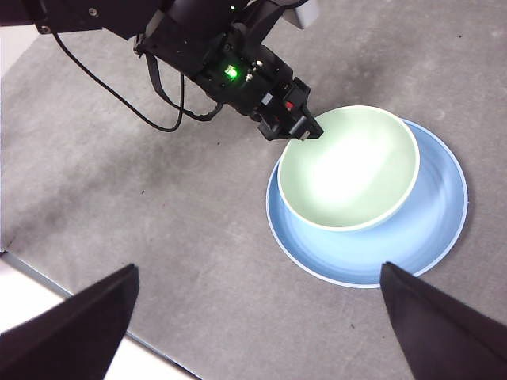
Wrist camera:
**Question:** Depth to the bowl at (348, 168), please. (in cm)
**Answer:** 39.9 cm

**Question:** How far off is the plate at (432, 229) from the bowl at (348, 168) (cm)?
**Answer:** 10.5 cm

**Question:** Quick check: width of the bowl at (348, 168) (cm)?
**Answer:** 13.9 cm

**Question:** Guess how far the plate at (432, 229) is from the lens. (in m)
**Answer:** 0.354 m

